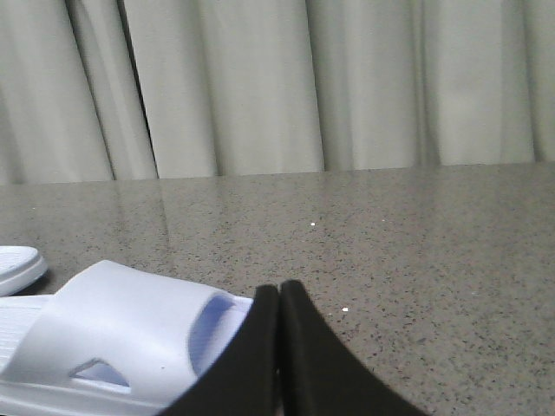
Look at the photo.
Operator: Lateral offset direction of the slipper at pixel (22, 263) relative to the TCP: left or right?
Robot: left
Operator: How much farther forward along the tool axis is the slipper at pixel (22, 263) than the fingertips? Round it.
Robot: 21 centimetres
